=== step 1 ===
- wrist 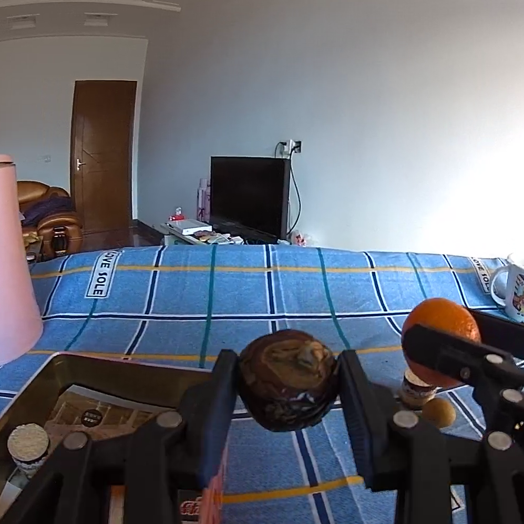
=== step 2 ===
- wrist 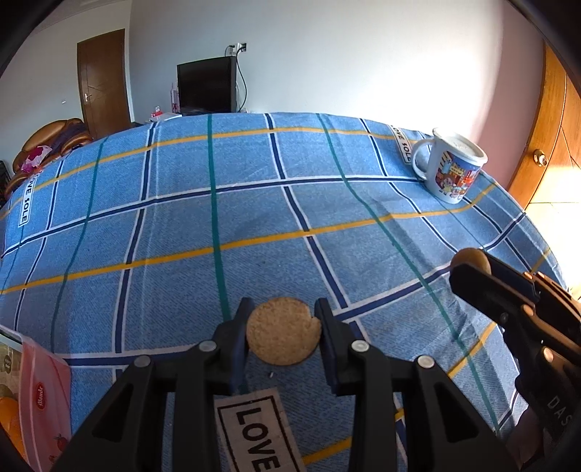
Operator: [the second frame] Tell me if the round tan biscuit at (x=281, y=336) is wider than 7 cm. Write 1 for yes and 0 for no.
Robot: 0
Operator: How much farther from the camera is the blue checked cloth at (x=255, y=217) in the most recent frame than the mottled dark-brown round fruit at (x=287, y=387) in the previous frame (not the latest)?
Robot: 9.9 cm.
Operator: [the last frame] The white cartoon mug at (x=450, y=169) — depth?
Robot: Roughly 23.5 cm.
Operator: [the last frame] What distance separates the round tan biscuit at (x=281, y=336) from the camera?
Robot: Roughly 9.0 cm.
